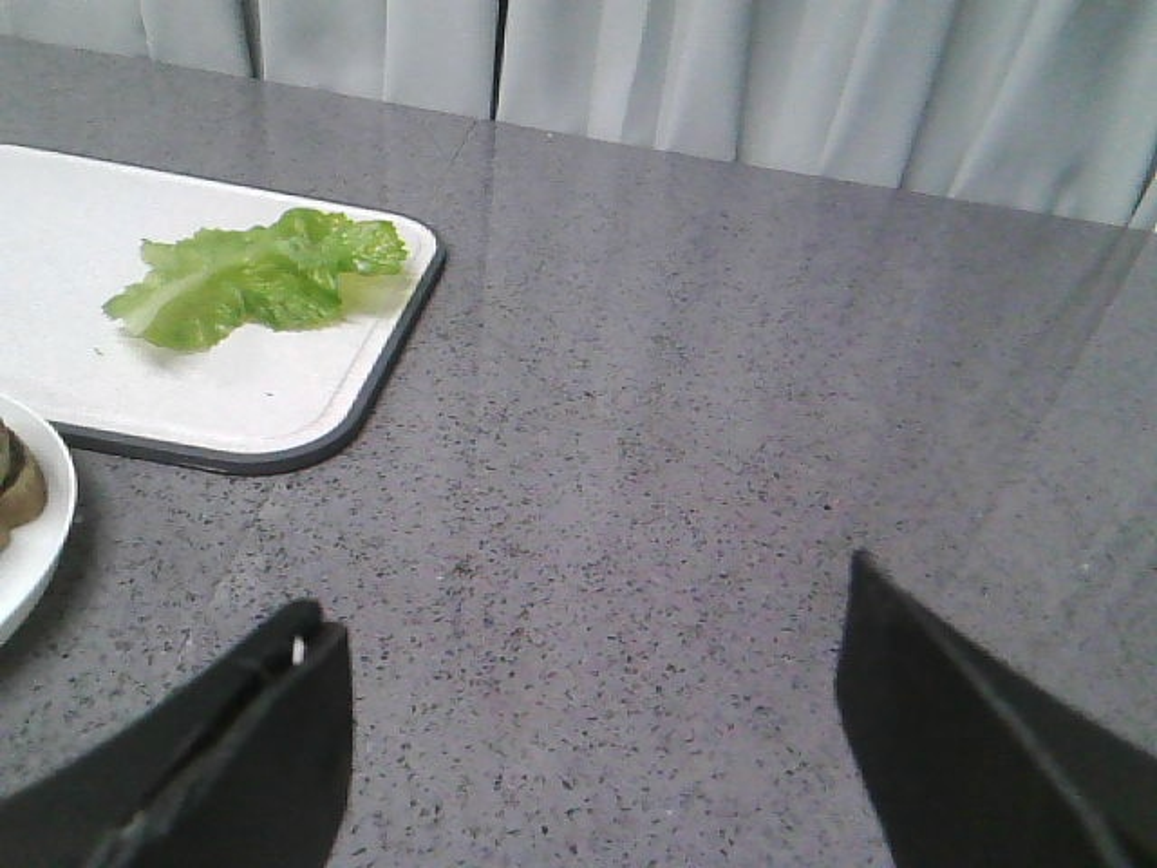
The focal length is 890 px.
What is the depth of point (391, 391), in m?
0.424
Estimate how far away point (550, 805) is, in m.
0.272
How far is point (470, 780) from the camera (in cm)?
27.4
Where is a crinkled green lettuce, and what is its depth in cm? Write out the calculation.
Position in the image: (214, 281)
Edges: (106, 311), (404, 246)
Size in the image = sqrt((404 - 106)^2 + (311 - 246)^2) = 305 px
Physical size ≈ 14.7 cm
Depth = focal length * physical size / size in the image = 890 * 14.7 / 305 = 42.9 cm
